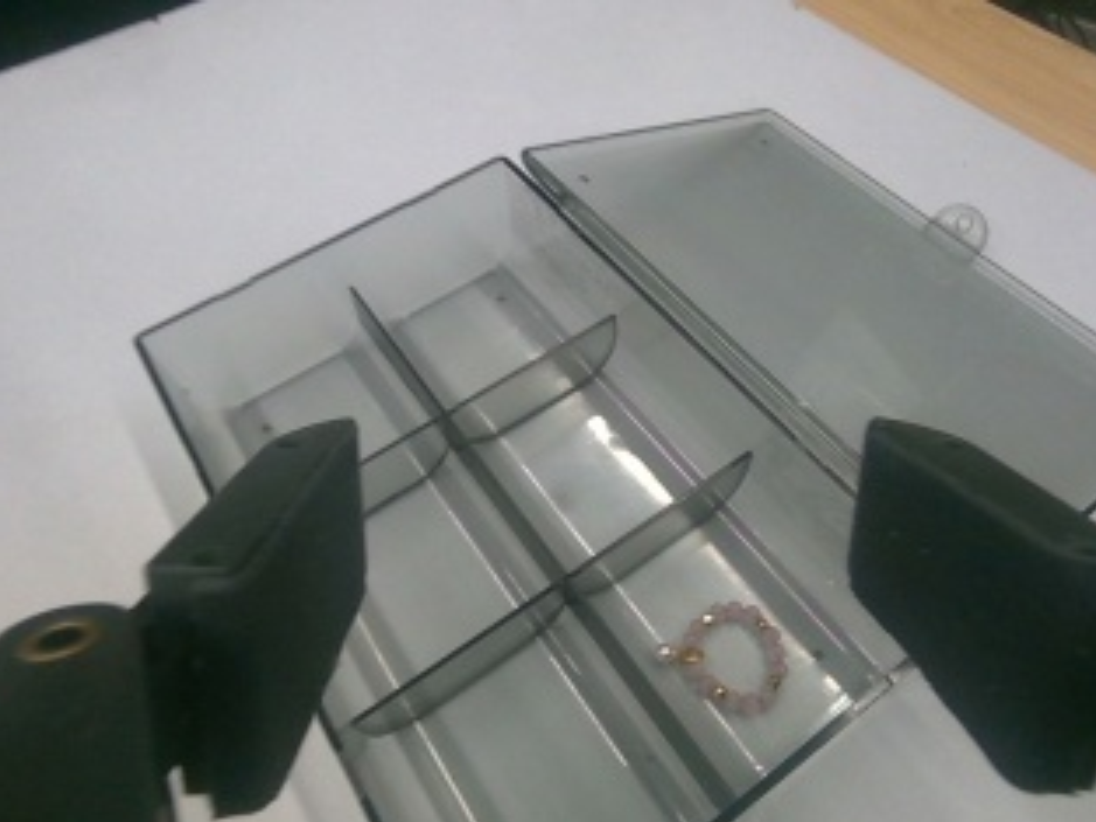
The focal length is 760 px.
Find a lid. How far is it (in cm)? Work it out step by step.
Position in the image: (835, 292)
Edge pixels: (662, 130), (1095, 507)
Apparent size = sqrt((1095 - 662)**2 + (507 - 130)**2) = 574 px
Physical size ~ 19.0 cm
Distance from the camera = focal length * physical size / apparent size = 760 * 19.0 / 574 = 25.2 cm
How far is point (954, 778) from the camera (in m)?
0.180
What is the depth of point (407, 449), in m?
0.214
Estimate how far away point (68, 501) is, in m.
0.235
